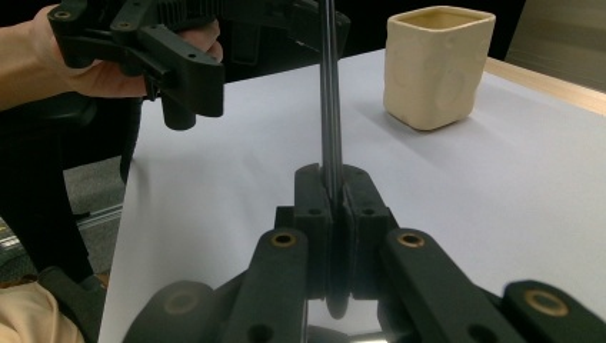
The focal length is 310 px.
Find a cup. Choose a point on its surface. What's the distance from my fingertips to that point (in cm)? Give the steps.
Where the fingertips would meet: at (327, 189), depth ≈ 11.2 cm
Cup: at (438, 35), depth ≈ 27.5 cm
Ahead = object depth - fingertip depth = 27.5 - 11.2 = 16.3 cm
Right of the fingertips ≈ 11.2 cm
Down from the fingertips ≈ -12.8 cm
Total distance = √(ahead² + right² + down²) = √(16.3² + 11.2² + (-12.8)²) = 23.6 cm
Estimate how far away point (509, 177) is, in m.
0.270
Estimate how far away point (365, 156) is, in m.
0.320
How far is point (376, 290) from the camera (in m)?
0.080
